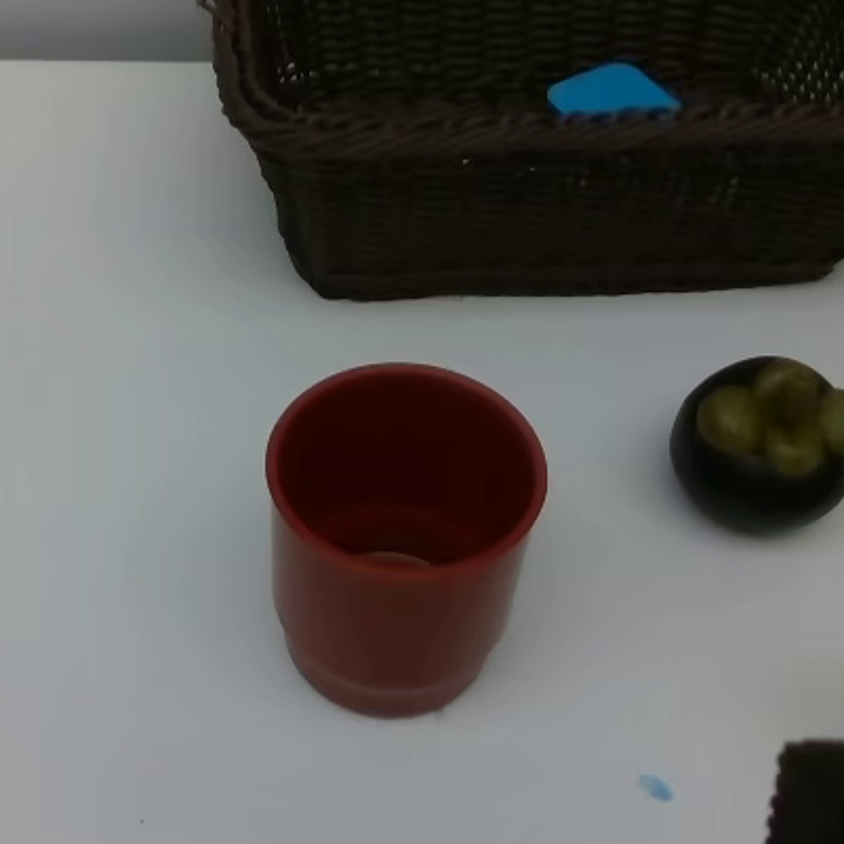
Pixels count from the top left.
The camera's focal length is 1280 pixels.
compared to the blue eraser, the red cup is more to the left in this shot.
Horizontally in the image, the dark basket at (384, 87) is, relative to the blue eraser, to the left.
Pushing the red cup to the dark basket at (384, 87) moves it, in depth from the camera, farther
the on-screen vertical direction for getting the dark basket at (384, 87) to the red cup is down
